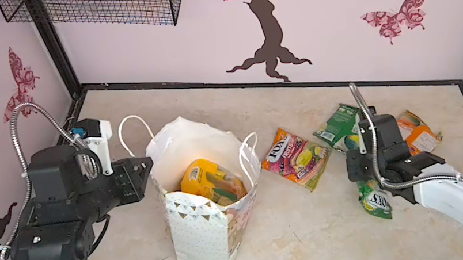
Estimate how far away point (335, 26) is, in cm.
114.9
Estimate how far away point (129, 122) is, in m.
0.695
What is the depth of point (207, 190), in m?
0.867
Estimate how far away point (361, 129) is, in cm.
74.4
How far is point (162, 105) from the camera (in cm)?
118.7
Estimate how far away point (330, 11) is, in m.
1.105
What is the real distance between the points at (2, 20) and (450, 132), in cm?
110.2
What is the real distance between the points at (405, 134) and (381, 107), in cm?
14.2
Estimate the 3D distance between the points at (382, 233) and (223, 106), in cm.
54.3
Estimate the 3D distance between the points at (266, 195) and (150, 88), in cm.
50.1
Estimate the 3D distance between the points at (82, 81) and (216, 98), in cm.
41.5
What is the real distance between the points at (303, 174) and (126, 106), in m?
0.544
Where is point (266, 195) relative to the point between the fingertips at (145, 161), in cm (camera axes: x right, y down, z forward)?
22.3, 10.5, 26.3
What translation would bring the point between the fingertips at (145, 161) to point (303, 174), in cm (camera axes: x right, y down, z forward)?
31.2, 5.4, 26.7
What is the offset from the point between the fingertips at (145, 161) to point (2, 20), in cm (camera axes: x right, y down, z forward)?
-33.4, -28.4, 12.6
